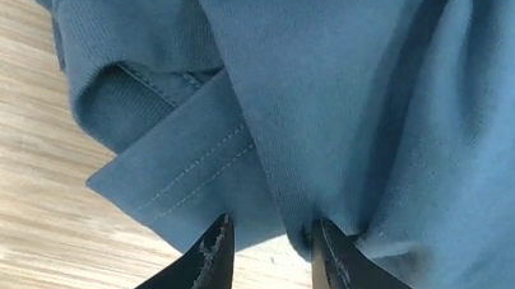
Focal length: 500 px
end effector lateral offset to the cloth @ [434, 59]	Right 44mm
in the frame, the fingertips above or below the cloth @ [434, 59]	Below
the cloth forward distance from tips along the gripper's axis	28mm
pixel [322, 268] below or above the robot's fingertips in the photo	Below
